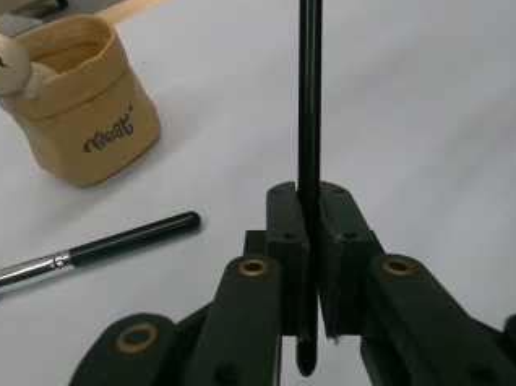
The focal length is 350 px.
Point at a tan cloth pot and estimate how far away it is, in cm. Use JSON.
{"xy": [88, 124], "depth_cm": 20.5}
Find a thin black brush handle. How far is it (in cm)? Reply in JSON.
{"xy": [151, 234], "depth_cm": 20.1}
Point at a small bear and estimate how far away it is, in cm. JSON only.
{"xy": [0, 70], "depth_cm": 16.2}
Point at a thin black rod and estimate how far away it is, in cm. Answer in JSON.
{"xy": [313, 41], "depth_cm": 7.8}
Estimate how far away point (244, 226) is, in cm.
20.6
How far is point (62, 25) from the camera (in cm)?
22.2
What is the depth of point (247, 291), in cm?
6.3
